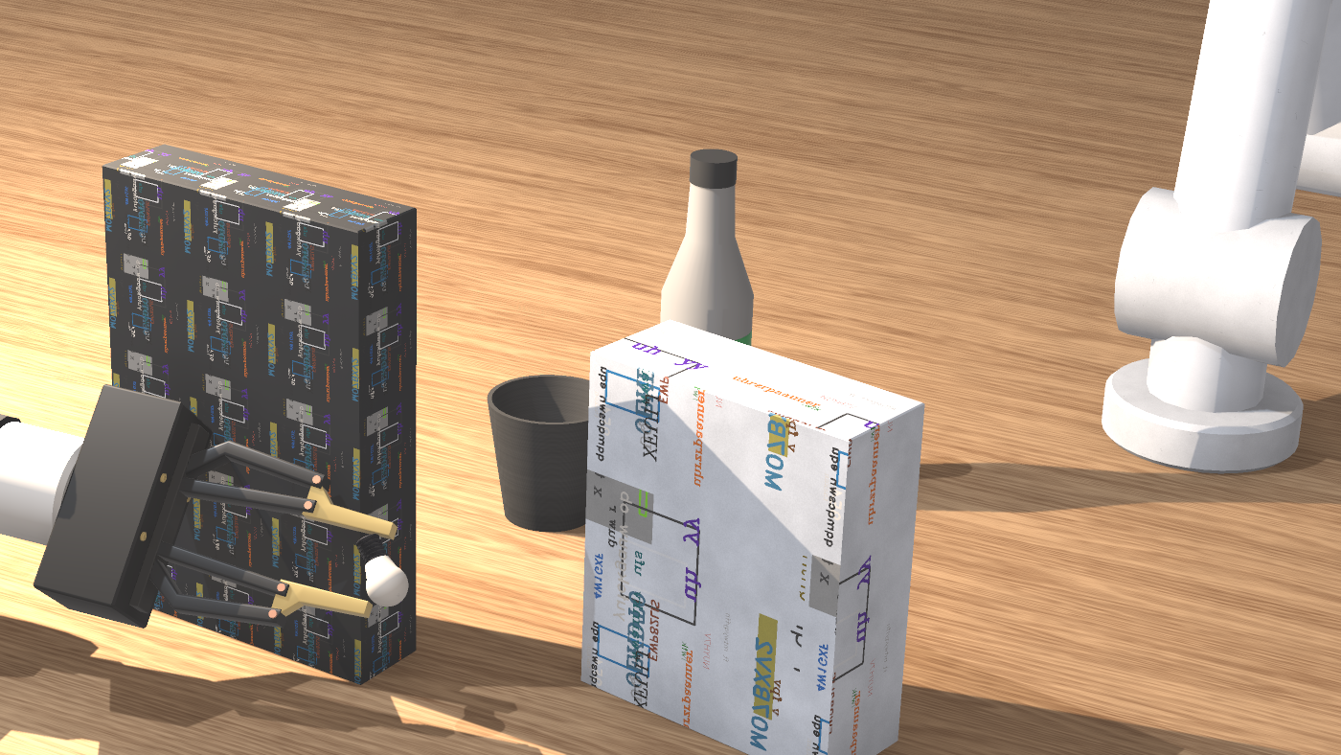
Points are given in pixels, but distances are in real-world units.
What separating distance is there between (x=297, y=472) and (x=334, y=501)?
0.030 metres

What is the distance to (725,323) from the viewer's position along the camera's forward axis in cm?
170.5

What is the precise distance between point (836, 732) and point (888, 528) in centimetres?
11.4

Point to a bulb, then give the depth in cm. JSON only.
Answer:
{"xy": [381, 573], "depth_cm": 143.0}

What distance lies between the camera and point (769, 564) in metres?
1.405

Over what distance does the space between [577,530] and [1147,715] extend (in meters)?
0.396

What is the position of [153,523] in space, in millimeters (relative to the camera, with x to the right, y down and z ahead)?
(-283, 80, 1458)

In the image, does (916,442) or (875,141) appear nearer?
(916,442)

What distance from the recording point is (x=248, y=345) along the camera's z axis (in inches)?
58.08

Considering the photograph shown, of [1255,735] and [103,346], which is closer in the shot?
[1255,735]

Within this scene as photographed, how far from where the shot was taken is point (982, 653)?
1574 millimetres

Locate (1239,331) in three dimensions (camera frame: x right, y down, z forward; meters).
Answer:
(0.385, -0.031, 1.798)

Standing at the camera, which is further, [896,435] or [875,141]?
[875,141]

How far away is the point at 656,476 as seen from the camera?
144.0 cm

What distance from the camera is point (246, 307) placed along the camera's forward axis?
4.813ft

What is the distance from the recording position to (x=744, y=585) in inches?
55.94

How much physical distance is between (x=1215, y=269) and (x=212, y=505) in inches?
27.53

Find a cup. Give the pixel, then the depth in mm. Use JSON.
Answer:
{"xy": [541, 449], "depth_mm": 1672}

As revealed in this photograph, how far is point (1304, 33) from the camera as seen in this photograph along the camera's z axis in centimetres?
178.2
